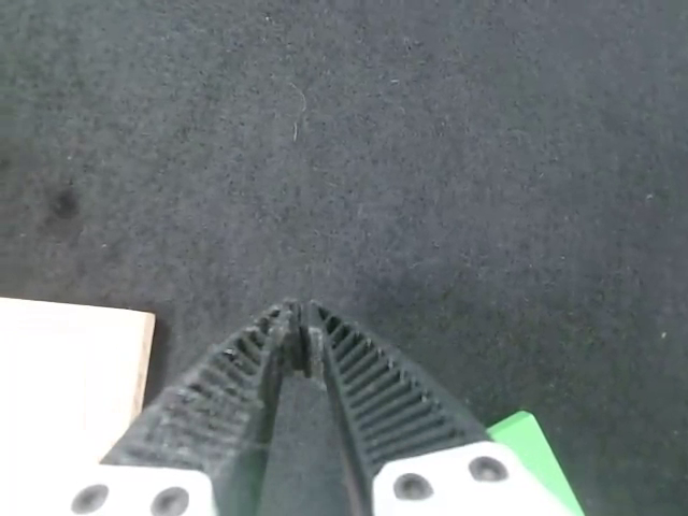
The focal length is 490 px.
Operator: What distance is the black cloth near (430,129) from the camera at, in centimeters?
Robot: 17.4
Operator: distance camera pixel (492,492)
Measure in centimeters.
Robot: 7.2
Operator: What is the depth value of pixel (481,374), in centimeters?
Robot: 16.0
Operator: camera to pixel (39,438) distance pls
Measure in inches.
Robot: 5.9
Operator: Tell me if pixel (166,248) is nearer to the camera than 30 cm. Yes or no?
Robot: yes
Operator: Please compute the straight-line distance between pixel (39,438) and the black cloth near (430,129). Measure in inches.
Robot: 6.4
